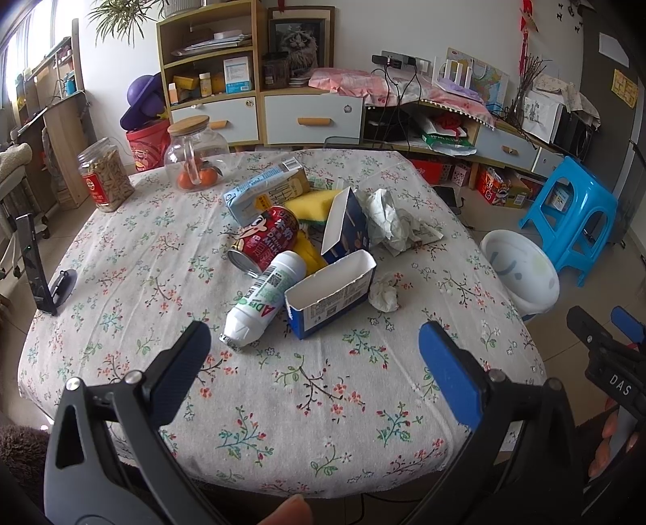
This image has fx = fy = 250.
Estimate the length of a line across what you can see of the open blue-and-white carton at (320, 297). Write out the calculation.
Physical size ≈ 9.5 cm
Endpoints: (289, 318), (375, 262)
Size in pixels = √((375 - 289)² + (318 - 262)²) = 103 px
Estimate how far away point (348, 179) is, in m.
0.456
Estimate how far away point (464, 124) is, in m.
0.892
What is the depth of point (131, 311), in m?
0.238
